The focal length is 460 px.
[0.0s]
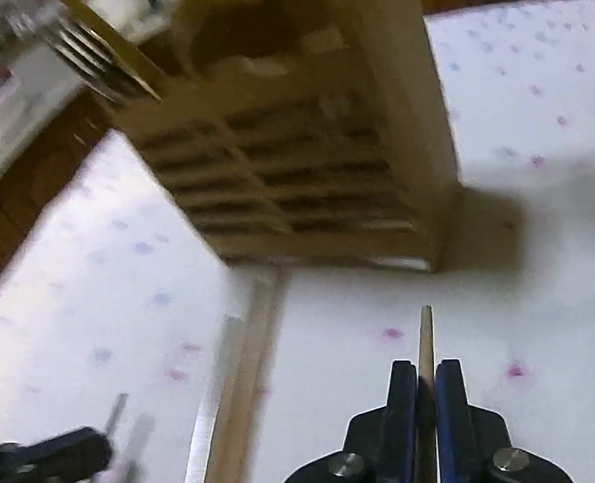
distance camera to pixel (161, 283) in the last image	12 inches
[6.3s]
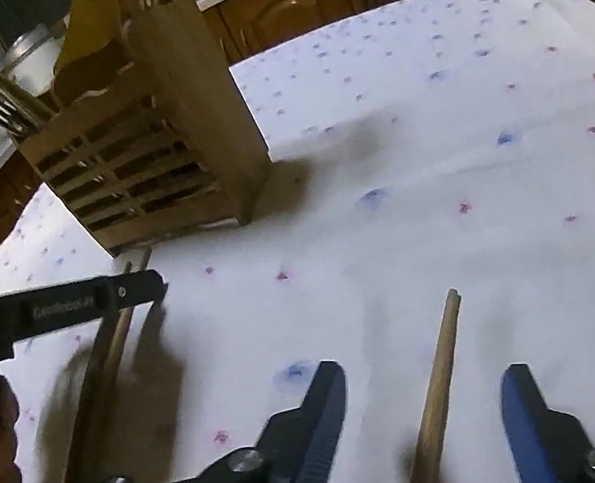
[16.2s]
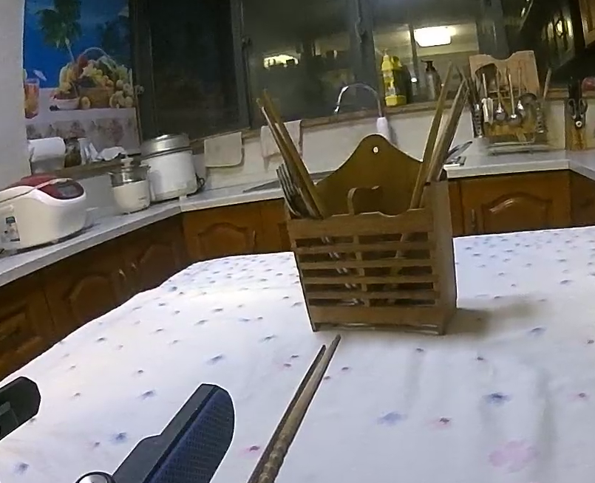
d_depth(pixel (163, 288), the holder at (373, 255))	12 inches
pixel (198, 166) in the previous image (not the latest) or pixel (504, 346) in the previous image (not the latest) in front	pixel (504, 346) in the previous image (not the latest)
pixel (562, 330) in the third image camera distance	13 inches
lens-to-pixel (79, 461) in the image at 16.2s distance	11 inches
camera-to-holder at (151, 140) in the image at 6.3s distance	10 inches
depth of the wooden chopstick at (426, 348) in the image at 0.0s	5 inches
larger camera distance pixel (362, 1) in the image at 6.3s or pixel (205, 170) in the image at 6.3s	pixel (362, 1) in the image at 6.3s
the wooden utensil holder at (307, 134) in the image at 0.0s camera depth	7 inches
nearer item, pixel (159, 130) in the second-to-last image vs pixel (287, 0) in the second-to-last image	pixel (159, 130) in the second-to-last image
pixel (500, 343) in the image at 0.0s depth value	6 inches
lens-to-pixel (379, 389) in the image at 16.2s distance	12 inches
